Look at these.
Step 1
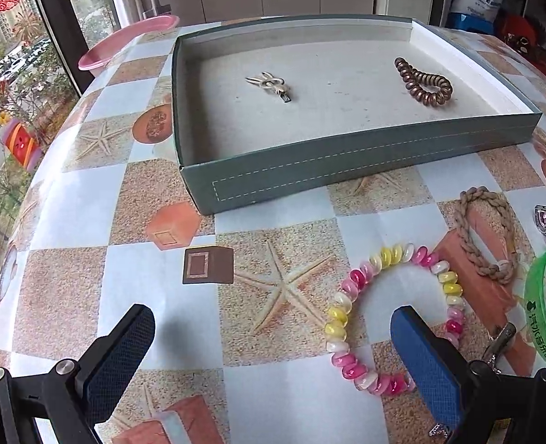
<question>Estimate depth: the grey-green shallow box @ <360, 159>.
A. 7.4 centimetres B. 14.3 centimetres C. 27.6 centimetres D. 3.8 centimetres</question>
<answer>B</answer>
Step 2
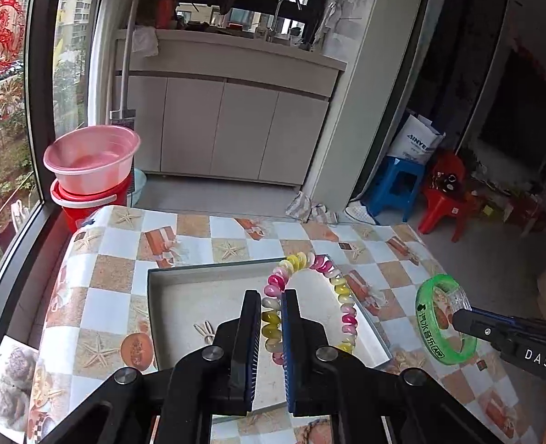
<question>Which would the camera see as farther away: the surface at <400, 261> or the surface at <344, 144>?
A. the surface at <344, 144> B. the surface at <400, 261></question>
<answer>A</answer>
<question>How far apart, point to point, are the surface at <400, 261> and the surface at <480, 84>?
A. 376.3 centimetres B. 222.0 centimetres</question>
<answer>B</answer>
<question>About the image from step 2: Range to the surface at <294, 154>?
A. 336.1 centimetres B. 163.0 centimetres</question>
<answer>B</answer>
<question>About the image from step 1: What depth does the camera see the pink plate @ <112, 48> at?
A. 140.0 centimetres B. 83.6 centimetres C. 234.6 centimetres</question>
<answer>B</answer>
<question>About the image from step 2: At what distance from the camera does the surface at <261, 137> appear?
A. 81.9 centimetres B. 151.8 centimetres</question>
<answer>B</answer>
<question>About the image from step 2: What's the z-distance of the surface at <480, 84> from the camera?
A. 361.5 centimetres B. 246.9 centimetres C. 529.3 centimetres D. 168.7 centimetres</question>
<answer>D</answer>
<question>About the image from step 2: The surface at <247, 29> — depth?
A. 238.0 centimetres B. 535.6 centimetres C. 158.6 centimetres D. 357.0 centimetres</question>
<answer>C</answer>
